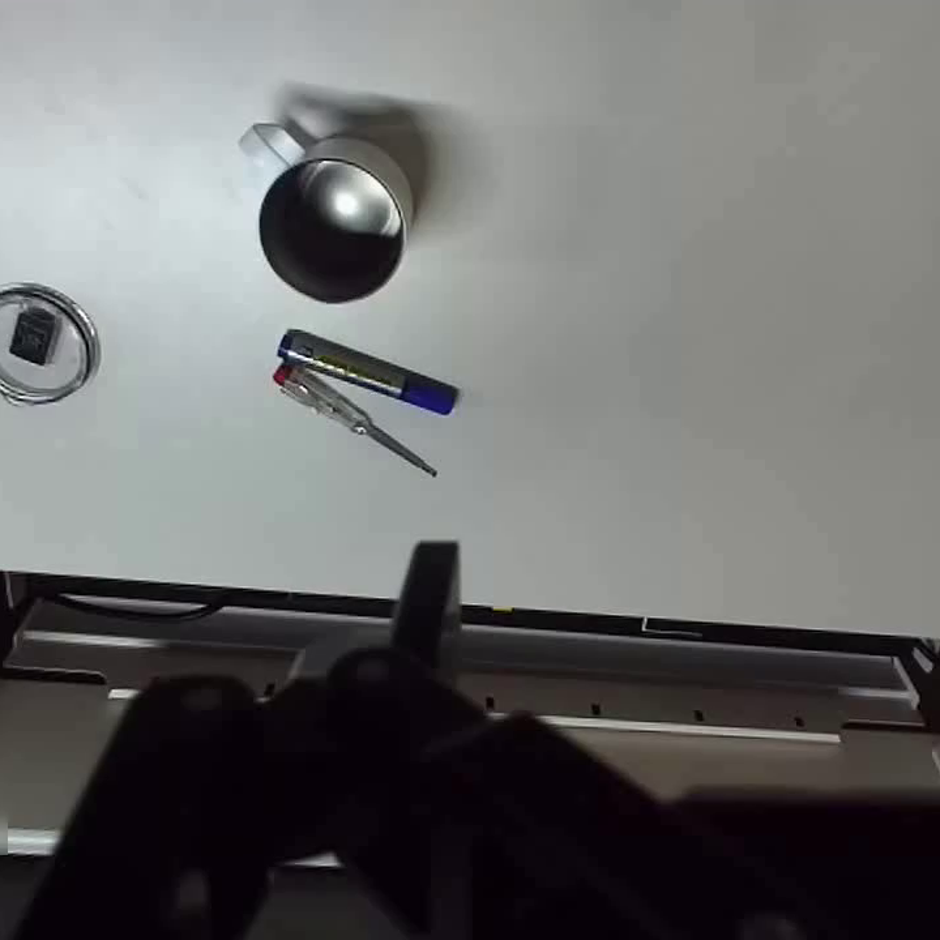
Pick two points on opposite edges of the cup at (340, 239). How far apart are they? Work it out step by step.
Actual size ≈ 9.8 cm
Endpoints: (319, 140), (353, 300)
Size in the image = √((353 − 319)² + (300 − 140)²) = 164 px
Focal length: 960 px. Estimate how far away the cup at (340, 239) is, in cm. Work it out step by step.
Distance from the camera = focal length × actual size / size in the image = 960 × 9.8 / 164 = 57.4 cm
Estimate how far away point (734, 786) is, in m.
0.883
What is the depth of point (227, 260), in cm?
65.3
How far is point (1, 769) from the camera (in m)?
0.779
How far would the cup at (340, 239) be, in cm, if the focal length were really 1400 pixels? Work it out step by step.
Distance from the camera = focal length × actual size / size in the image = 1400 × 9.8 / 164 = 83.7 cm
